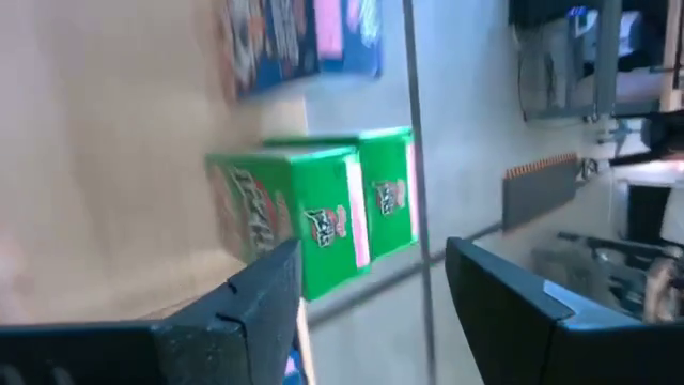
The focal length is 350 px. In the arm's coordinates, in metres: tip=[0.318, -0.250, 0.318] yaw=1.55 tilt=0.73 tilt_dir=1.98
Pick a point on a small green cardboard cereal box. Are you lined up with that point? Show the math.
Small green cardboard cereal box: pixel (311, 215)
Going straight down, the gripper lands at: (204, 201)
Offset right in the image ≈ 0.012 m
Offset up in the image ≈ 0.004 m
Image right, in the arm's axes = (cos(yaw), sin(yaw)) = (cos(1.55), sin(1.55)) = (0.021, 1.000)
Image up, in the arm's axes = (-sin(yaw), cos(yaw)) = (-1.000, 0.021)
Move = offset right * image right + offset up * image up = 0.012 * (0.021, 1.000) + 0.004 * (-1.000, 0.021) = (-0.004, 0.012) m
Target = tip + move = (0.318, -0.250) + (-0.004, 0.012) = (0.314, -0.238) m
Distance to move = sqrt((-0.004)^2 + 0.012^2) = 0.013 m
Lined up (within 0.02 m)? 0.013 < 0.02, so yes
